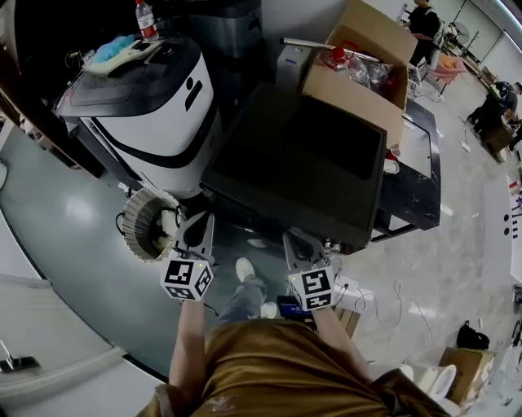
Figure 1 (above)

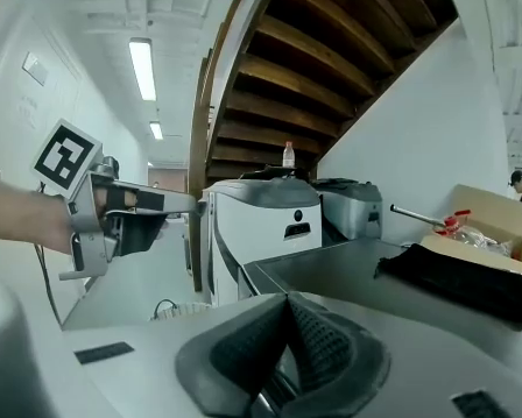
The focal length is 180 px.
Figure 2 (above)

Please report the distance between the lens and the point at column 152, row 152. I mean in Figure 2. Roughly 422.9cm.
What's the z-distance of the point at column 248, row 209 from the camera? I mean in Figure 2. Roughly 69.4cm.
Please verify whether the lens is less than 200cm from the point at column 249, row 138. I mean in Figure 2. Yes.
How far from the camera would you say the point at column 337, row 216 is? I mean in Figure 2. Roughly 113.8cm.
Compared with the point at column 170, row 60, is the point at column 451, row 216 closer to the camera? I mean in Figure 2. Yes.
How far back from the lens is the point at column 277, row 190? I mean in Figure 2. Roughly 72.6cm.
